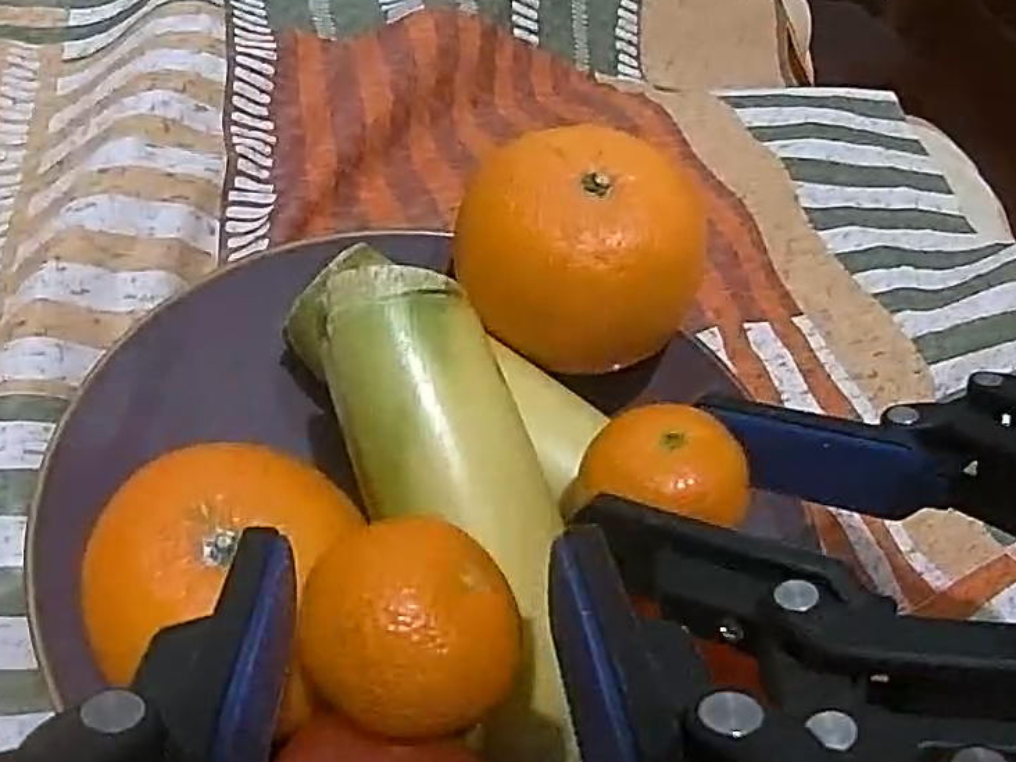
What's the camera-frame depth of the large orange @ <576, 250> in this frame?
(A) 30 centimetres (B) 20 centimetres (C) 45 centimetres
B

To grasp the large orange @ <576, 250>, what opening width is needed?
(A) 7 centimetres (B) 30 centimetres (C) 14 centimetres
A

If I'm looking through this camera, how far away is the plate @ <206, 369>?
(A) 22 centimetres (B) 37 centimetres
A

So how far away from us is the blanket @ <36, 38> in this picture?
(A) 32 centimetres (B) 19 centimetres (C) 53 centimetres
A

